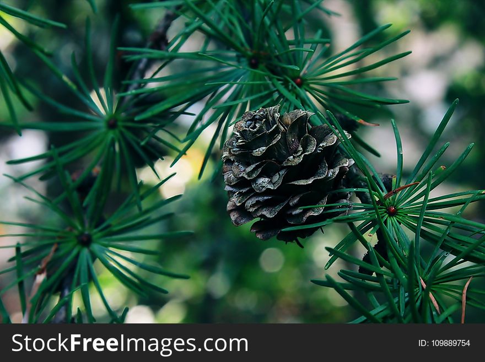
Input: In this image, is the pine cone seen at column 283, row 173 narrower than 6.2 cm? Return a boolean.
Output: True
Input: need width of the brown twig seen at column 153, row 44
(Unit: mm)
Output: 5 mm
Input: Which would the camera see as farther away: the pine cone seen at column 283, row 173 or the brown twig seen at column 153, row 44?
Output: The brown twig
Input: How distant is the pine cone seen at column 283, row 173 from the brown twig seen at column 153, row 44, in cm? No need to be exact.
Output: 6 cm
